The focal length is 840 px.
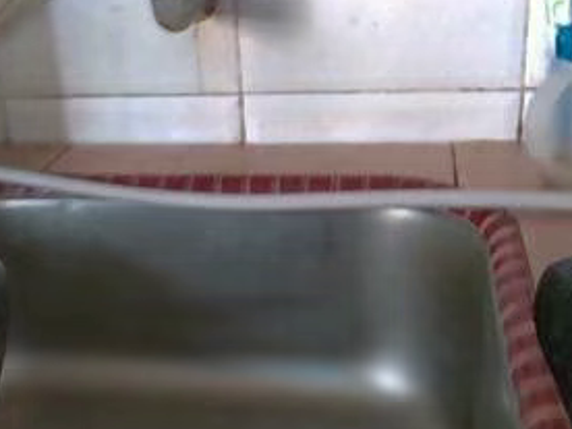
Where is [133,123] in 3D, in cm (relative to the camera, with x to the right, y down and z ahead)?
(-11.5, -6.8, 61.7)

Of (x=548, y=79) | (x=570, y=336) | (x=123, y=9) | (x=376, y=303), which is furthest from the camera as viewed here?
(x=123, y=9)

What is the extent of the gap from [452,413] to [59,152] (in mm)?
335

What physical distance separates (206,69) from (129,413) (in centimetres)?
24.8

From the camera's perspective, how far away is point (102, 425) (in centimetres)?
55.3

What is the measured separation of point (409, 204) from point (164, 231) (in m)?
0.158

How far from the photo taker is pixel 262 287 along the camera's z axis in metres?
0.545

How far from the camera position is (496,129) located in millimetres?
582

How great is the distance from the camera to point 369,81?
0.582 meters

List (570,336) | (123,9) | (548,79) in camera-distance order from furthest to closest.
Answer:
(123,9)
(548,79)
(570,336)

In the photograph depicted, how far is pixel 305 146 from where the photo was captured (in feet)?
1.951

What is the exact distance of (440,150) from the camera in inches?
22.45

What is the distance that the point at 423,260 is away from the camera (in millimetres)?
499

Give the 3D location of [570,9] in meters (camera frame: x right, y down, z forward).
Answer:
(0.147, -0.106, 0.447)

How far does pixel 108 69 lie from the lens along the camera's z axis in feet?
1.983

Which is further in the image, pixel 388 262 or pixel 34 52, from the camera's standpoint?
pixel 34 52

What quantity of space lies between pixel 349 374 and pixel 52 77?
0.307 metres

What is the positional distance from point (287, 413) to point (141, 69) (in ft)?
0.869

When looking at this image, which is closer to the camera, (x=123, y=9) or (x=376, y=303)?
(x=376, y=303)

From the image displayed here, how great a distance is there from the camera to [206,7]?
0.551 m

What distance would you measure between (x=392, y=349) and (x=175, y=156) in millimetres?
203

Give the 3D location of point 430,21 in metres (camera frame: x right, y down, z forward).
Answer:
(0.094, -0.127, 0.561)

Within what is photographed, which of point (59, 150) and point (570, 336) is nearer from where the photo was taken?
point (570, 336)
